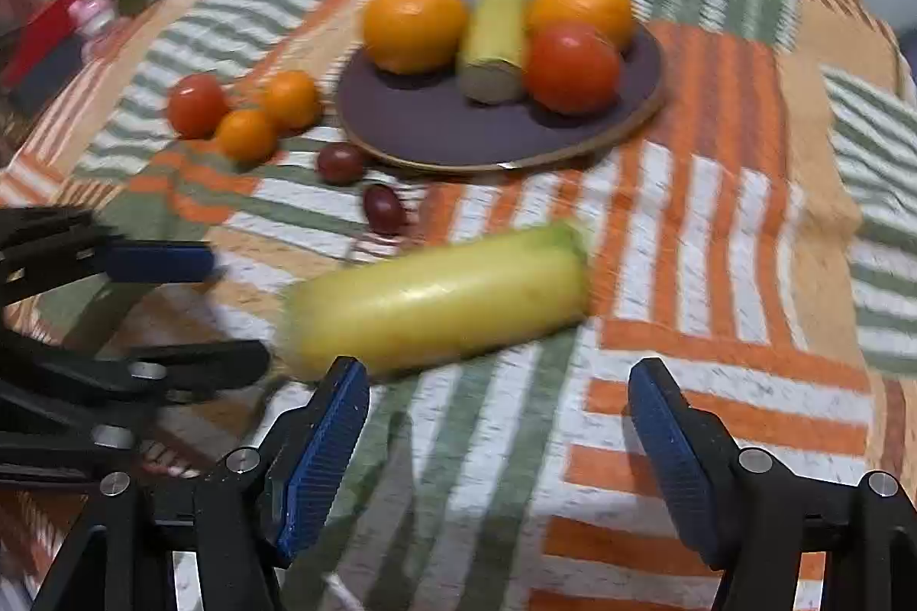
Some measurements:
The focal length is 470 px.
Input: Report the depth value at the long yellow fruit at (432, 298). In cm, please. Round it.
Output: 15cm
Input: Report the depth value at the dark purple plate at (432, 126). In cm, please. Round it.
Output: 24cm
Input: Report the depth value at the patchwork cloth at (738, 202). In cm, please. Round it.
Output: 19cm
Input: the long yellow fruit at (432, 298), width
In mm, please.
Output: 40mm
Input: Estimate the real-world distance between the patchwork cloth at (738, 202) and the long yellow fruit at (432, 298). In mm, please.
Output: 140mm
